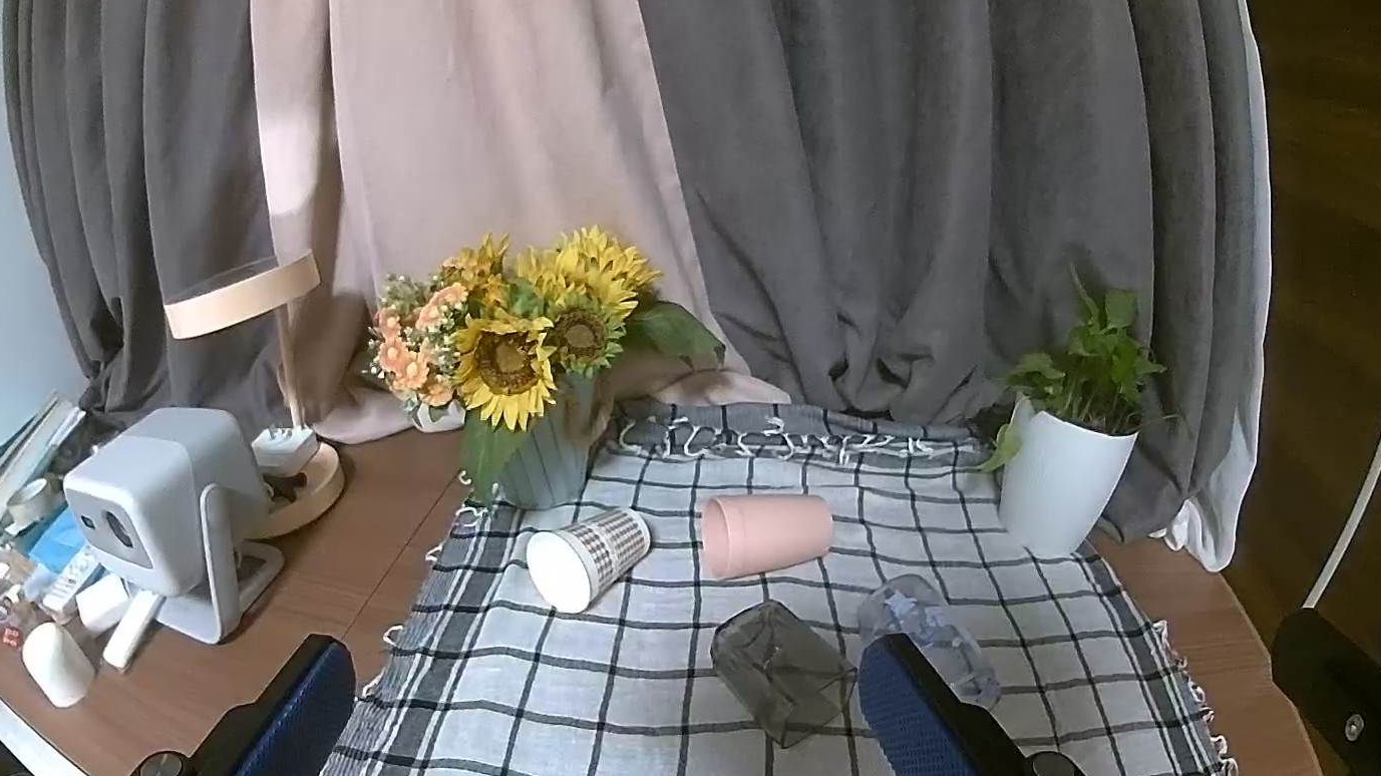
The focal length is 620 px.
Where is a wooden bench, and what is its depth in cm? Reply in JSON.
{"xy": [333, 587], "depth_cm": 55.8}
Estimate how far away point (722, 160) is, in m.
0.571
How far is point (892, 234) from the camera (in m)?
0.574
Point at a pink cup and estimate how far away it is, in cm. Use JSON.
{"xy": [769, 536], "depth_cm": 50.9}
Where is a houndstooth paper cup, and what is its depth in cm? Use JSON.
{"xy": [589, 556], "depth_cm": 49.3}
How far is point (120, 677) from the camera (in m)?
0.437
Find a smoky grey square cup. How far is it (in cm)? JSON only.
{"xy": [781, 672], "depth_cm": 44.2}
